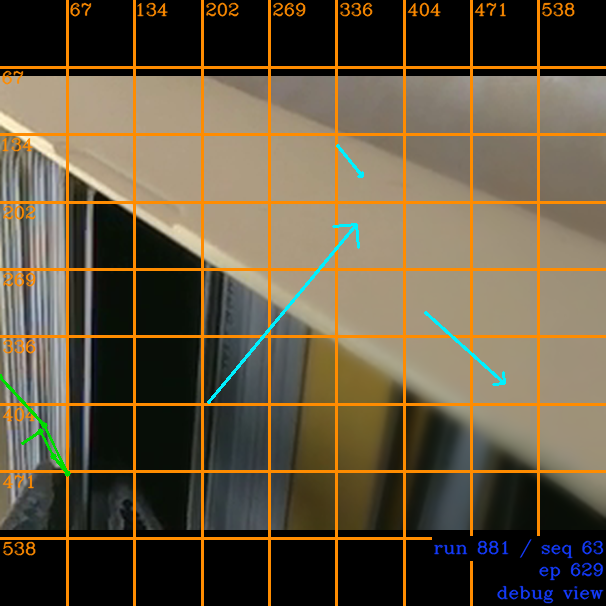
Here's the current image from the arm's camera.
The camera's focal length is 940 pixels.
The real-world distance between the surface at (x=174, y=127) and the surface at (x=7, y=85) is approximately 2.8 cm.
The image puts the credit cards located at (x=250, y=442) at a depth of 13.4 cm.
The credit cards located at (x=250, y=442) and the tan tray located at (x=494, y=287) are 5.3 cm apart.
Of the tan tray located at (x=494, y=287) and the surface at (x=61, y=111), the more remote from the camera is the surface at (x=61, y=111).
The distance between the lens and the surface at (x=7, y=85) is 13.2 cm.
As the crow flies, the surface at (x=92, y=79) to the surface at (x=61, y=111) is 1.8 cm.
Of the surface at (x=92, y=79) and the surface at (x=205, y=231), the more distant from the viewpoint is the surface at (x=92, y=79).
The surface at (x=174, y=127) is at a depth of 12.3 cm.
